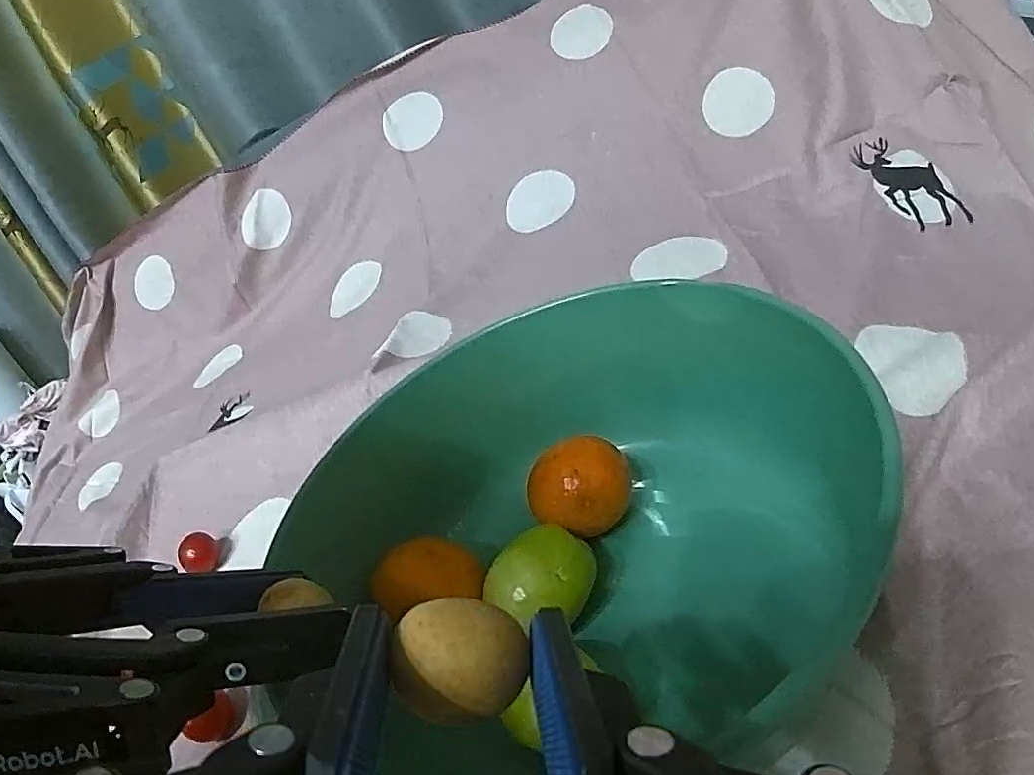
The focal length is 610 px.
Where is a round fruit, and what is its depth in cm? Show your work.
Location: (579, 481)
Edge pixels: (531, 466), (629, 501)
Size in the image = sqrt((629 - 531)^2 + (501 - 466)^2) = 104 px
Real size: about 4.1 cm
Depth = focal length * real size / size in the image = 610 * 4.1 / 104 = 24.0 cm
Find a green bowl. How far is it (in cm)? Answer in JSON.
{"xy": [744, 566], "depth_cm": 19.9}
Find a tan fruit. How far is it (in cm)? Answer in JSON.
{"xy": [459, 655], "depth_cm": 10.7}
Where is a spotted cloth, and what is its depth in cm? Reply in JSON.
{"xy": [793, 94], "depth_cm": 35.7}
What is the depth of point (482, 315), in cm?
43.1
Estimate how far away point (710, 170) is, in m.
0.409
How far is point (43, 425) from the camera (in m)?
0.786
